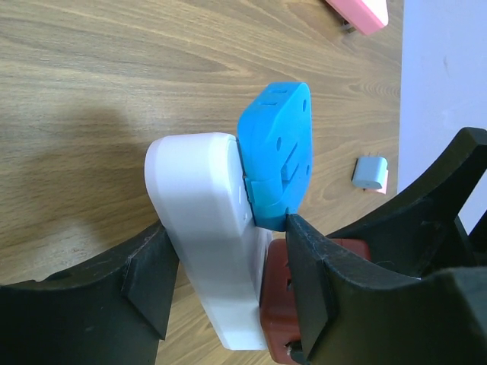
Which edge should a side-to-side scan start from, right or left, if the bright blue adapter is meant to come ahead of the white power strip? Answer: right
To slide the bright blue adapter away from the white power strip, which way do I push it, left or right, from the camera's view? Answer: right
